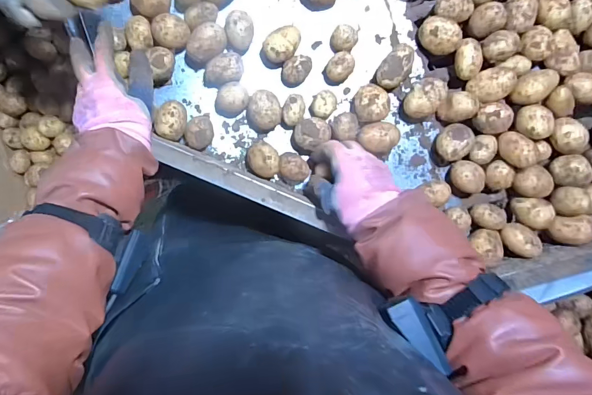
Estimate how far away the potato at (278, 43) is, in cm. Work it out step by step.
Endpoints: (262, 59), (299, 30)
Real span ~ 6.4 cm
Span in pixels = sqrt((299 - 262)**2 + (59 - 30)**2) = 47 px
Focal length ~ 380 px
Depth = focal length * real span / span in pixels = 380 * 6.4 / 47 = 51.7 cm
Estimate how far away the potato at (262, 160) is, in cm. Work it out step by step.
Endpoints: (262, 140), (262, 178)
Real span ~ 5.2 cm
Span in pixels = 178 - 140 = 38 px
Depth = focal length * real span / span in pixels = 380 * 5.2 / 38 = 52.0 cm
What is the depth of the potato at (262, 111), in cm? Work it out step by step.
Endpoints: (264, 89), (264, 133)
Real span ~ 5.9 cm
Span in pixels = 133 - 89 = 44 px
Depth = focal length * real span / span in pixels = 380 * 5.9 / 44 = 51.0 cm
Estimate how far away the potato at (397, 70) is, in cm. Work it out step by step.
Endpoints: (410, 46), (382, 88)
Real span ~ 6.9 cm
Span in pixels = sqrt((410 - 382)**2 + (88 - 46)**2) = 50 px
Depth = focal length * real span / span in pixels = 380 * 6.9 / 50 = 52.4 cm
